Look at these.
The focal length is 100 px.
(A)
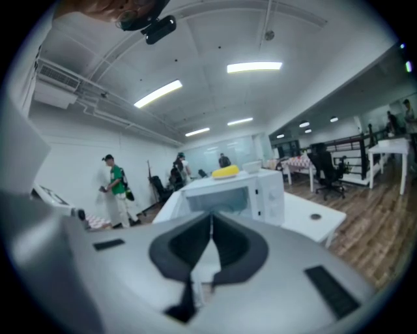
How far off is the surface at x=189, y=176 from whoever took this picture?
2.29 m.

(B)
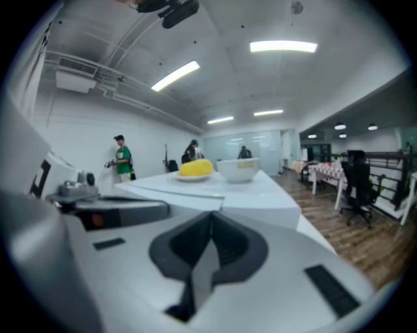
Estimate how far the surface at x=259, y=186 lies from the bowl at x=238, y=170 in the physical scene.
0.05 m.

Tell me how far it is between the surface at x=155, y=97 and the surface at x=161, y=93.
1.13 m.

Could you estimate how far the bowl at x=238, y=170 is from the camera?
0.18 m.

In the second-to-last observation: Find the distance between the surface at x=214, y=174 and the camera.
0.55 m.

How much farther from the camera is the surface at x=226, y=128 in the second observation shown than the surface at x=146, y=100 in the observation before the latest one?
3.68 m.

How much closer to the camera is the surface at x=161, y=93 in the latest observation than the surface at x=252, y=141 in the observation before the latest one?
3.13 m.

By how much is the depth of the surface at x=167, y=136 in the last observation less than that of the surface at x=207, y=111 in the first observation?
0.68 m.

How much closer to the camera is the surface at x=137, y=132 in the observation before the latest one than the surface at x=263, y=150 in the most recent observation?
1.84 m.

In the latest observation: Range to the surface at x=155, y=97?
2.96 m.

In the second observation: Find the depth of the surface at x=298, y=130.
3.88 m.

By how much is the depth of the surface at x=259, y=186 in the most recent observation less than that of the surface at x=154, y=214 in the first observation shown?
2.41 m.

